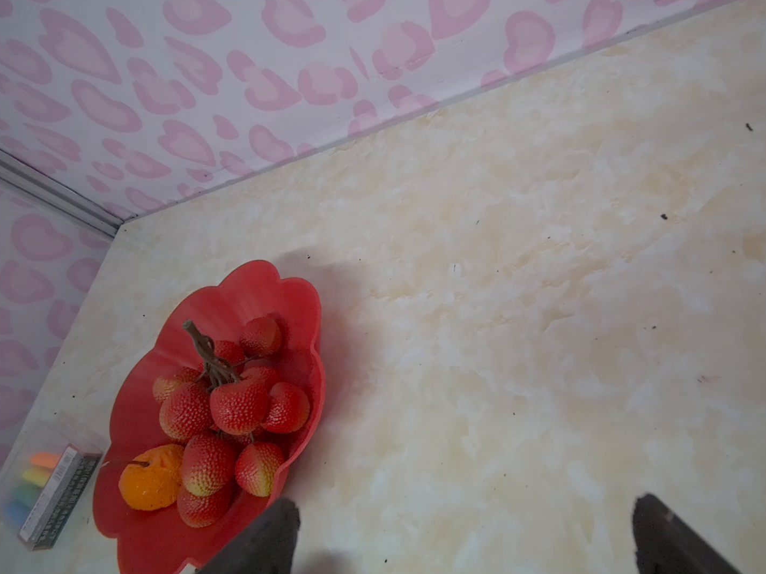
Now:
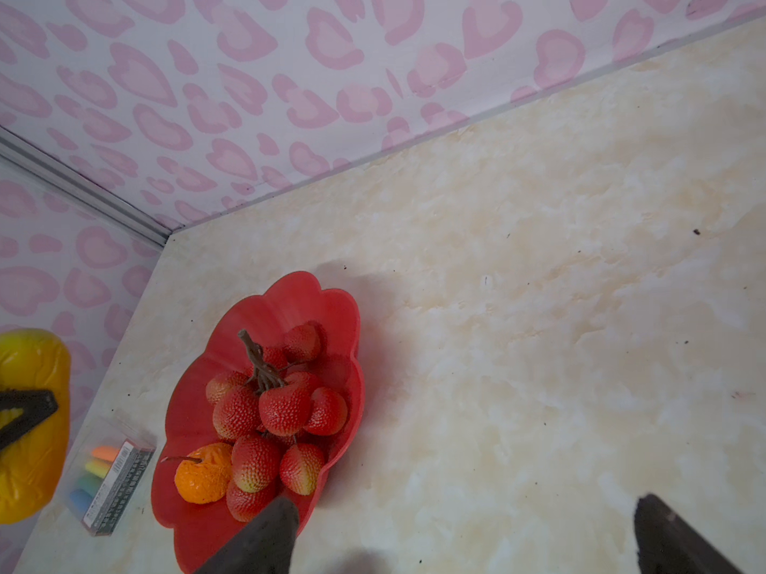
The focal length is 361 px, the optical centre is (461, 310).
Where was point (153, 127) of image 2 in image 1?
[95, 106]
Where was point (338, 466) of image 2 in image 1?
[299, 465]
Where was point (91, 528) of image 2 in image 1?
[29, 541]
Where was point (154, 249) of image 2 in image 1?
[104, 240]
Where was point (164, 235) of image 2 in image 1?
[114, 225]
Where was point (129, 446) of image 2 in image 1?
[71, 451]
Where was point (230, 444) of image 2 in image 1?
[182, 445]
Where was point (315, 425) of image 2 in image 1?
[273, 422]
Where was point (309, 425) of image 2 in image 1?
[267, 422]
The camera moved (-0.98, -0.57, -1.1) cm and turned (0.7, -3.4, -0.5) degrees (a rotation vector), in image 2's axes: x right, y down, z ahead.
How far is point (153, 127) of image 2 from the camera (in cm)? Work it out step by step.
Match in image 1: (95, 106)
Lens distortion: small, but non-square pixels can throw off triangulation
Depth: about 52.3 cm
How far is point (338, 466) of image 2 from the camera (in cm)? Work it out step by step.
Match in image 1: (299, 465)
Lens distortion: small, but non-square pixels can throw off triangulation
Depth: about 32.4 cm
